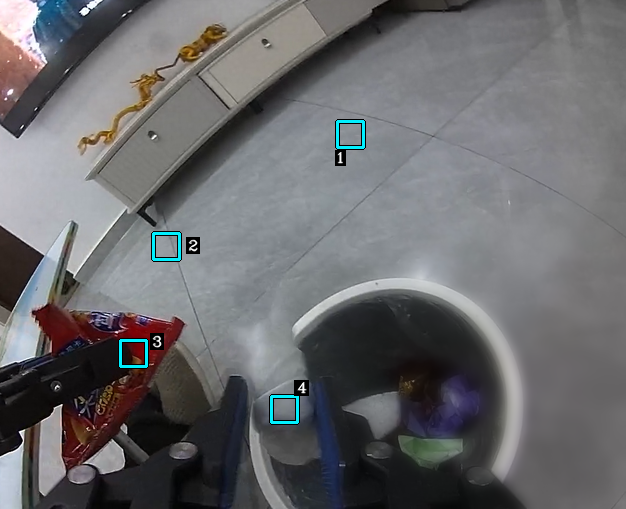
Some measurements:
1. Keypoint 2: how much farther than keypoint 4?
112.1 cm.
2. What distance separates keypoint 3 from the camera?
11.7 cm.
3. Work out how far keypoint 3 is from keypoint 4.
6.6 cm.
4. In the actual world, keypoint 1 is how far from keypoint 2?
79.7 cm.
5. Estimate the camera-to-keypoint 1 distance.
99.4 cm.
